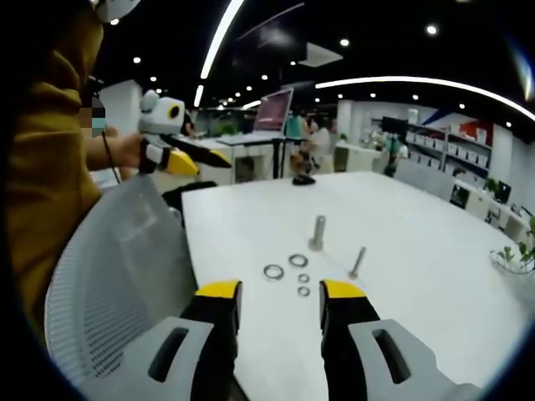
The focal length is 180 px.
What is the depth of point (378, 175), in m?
1.02
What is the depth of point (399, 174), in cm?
96.9
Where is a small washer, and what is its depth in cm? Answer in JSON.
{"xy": [273, 271], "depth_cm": 27.3}
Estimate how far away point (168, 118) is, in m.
0.23
